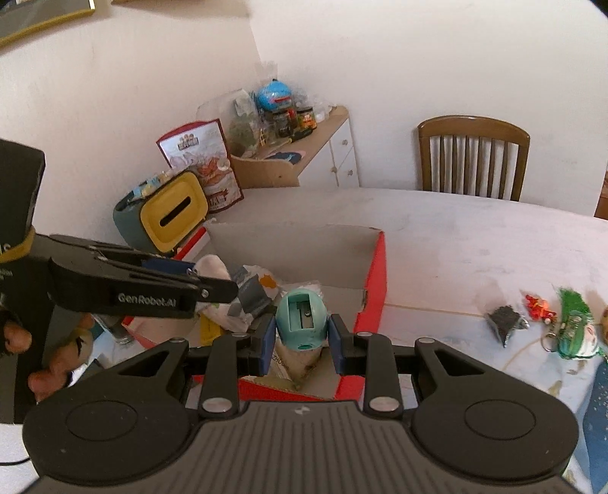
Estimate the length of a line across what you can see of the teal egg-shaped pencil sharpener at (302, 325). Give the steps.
Real size ≈ 3.2 cm
Edges: (297, 289), (306, 349)
Apparent size = sqrt((306 - 297)^2 + (349 - 289)^2) = 61 px
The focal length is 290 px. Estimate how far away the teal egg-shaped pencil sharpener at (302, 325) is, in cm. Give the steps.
Distance = focal length * real size / apparent size = 290 * 3.2 / 61 = 15.2 cm
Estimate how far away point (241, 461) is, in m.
0.040
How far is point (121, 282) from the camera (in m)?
0.114
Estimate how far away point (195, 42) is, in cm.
71.9
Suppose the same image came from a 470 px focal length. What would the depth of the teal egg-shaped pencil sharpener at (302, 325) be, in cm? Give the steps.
Distance = focal length * real size / apparent size = 470 * 3.2 / 61 = 24.7 cm
